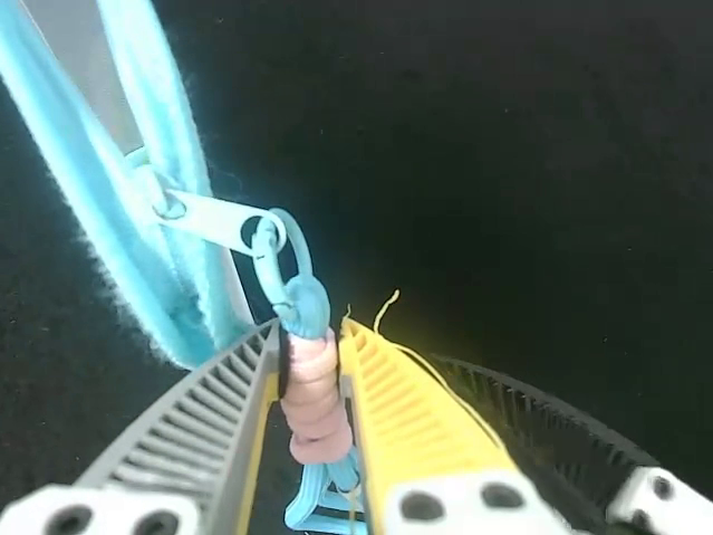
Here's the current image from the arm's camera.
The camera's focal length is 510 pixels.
Query: The pink charm located at (310,403) is how far from the camera? (Unit: centimetres)
Result: Approximately 13.7 cm.
Query: Is the slider located at (169,206) at less than 20 cm from the camera?
Result: Yes
Query: Point (54,499) and point (148,233): which is further from the camera?
Result: Point (148,233), by depth.
